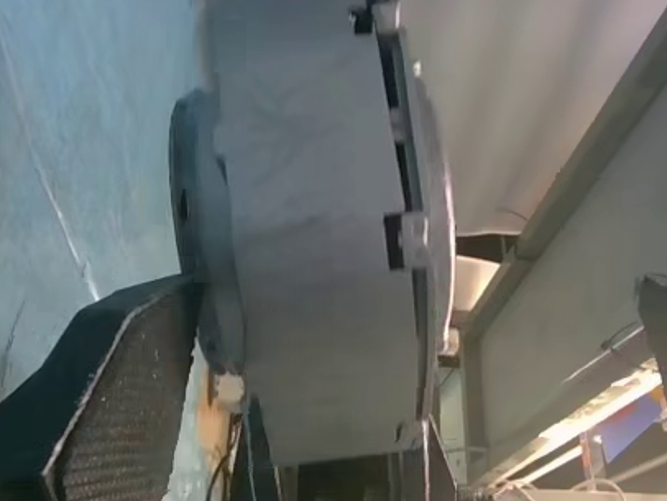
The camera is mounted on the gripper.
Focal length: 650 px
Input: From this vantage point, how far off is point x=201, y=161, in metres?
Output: 0.100 meters
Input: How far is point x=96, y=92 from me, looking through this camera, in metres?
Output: 0.262 meters
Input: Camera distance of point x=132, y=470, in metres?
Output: 0.074 meters
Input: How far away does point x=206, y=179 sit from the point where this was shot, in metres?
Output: 0.099 meters
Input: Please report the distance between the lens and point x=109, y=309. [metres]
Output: 0.079 meters
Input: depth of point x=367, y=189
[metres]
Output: 0.095 meters
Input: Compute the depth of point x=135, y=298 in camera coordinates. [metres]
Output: 0.083 meters
